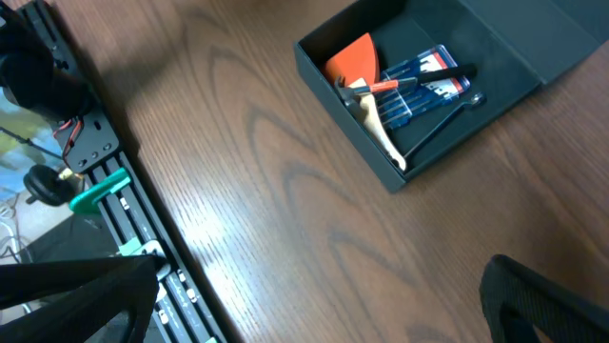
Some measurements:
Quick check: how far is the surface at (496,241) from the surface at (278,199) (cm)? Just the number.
26.3
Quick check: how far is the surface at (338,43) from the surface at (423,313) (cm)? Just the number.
34.1
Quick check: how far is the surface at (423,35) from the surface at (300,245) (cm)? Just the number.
32.6
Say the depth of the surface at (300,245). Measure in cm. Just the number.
37.4
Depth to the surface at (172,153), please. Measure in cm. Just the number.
41.5
